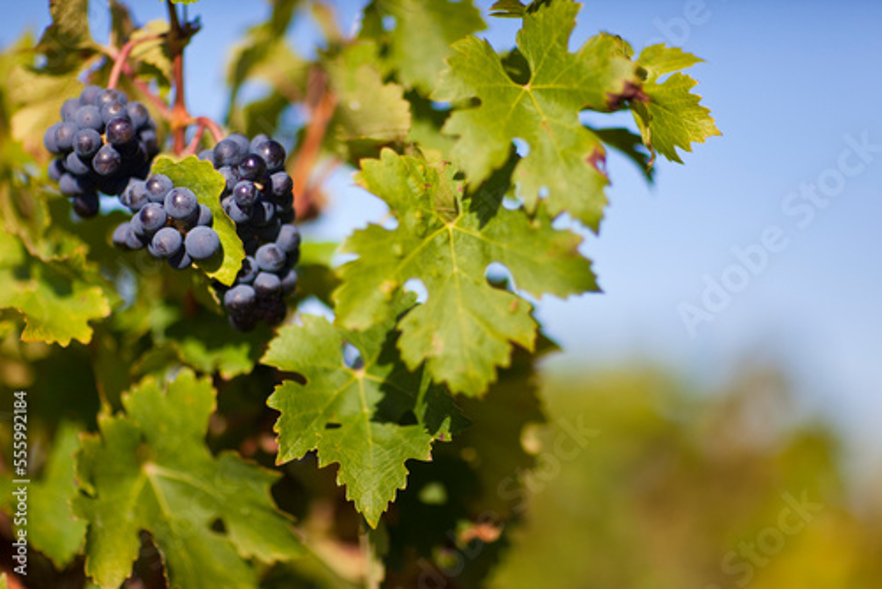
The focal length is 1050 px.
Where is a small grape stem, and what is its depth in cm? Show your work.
Pixel: (124, 57)
Endpoints: (108, 87), (156, 34)
Apparent span = √((156 − 108)² + (87 − 34)²) = 72 px
True span ≈ 3.6 cm
Depth = focal length × true span ÷ apparent span = 1050 × 3.6 ÷ 72 = 52.5 cm
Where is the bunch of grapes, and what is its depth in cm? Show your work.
Pixel: (258, 228)
Endpoints: (253, 140), (269, 323)
Apparent span = √((269 − 253)² + (323 − 140)²) = 184 px
True span ≈ 8.5 cm
Depth = focal length × true span ÷ apparent span = 1050 × 8.5 ÷ 184 = 48.5 cm
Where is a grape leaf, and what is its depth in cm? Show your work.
Pixel: (454, 270)
Endpoints: (360, 182), (535, 323)
Apparent span = √((535 − 360)² + (323 − 182)²) = 225 px
True span ≈ 9.6 cm
Depth = focal length × true span ÷ apparent span = 1050 × 9.6 ÷ 225 = 44.8 cm
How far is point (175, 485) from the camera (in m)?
0.54
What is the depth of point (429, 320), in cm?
43.9
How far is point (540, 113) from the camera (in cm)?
45.9
